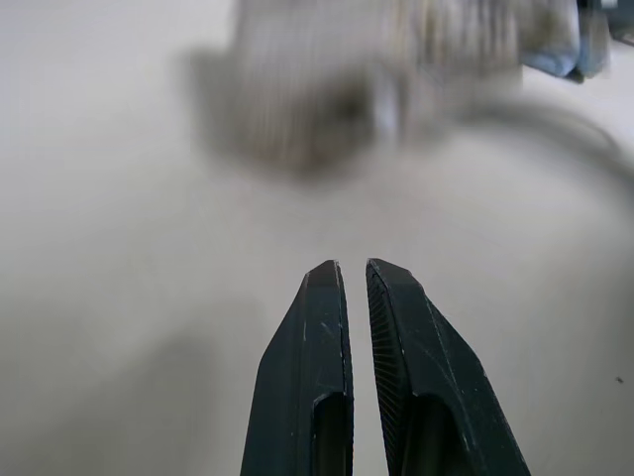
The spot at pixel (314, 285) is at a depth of 0.081 meters.
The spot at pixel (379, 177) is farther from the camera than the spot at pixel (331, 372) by 0.138 meters.
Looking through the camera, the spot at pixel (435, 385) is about 0.060 meters away.
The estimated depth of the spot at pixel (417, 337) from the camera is 0.067 meters.
